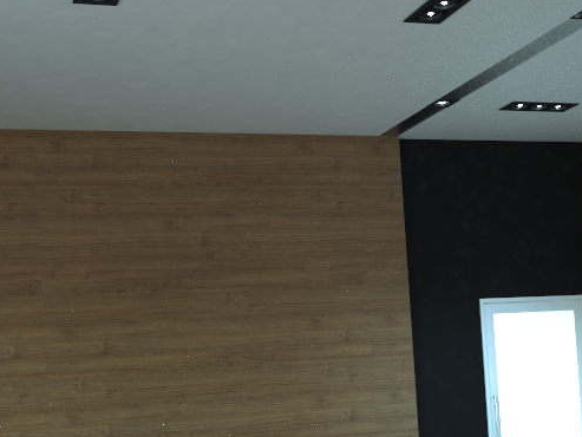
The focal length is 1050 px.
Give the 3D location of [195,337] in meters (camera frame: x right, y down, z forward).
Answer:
(-0.83, 1.03, 9.05)

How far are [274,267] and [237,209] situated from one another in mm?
606

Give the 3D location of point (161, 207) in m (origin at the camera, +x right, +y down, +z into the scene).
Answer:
(-1.12, -0.09, 9.15)

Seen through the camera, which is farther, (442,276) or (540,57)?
(442,276)

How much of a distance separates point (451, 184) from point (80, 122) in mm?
3605

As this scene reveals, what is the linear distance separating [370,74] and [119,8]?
2.30 metres

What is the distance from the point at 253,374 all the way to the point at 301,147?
2.13m

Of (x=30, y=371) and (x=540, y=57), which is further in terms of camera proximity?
(x=30, y=371)

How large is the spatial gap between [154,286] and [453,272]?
2.94 metres

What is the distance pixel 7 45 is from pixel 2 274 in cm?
242

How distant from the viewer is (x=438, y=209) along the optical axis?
399 inches

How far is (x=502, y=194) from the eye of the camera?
10378 millimetres

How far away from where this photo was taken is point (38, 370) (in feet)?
28.1

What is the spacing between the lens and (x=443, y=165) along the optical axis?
10220 mm

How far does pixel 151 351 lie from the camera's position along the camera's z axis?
29.2 ft

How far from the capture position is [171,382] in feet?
29.2

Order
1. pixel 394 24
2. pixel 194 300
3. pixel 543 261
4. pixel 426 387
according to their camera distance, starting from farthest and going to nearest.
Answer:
pixel 543 261 > pixel 426 387 > pixel 194 300 > pixel 394 24

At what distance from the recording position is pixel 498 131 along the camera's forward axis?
1009cm

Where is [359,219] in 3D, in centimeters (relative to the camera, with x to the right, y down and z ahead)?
(63, 1, 974)

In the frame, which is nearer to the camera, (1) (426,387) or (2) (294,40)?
(2) (294,40)

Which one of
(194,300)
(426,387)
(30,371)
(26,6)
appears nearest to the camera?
(26,6)

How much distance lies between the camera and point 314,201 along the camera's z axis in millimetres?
9621

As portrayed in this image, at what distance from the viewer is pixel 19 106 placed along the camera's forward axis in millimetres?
8228
